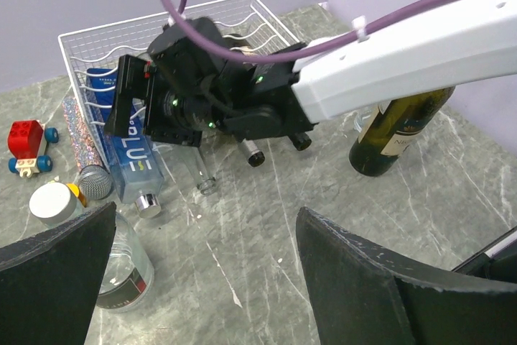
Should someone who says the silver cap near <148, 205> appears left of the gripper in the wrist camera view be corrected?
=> no
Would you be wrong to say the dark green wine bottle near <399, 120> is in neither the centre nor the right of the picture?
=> yes
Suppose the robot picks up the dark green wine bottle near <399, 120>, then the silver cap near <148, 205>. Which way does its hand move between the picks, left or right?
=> left
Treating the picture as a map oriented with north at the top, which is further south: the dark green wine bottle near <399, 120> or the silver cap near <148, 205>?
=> the silver cap
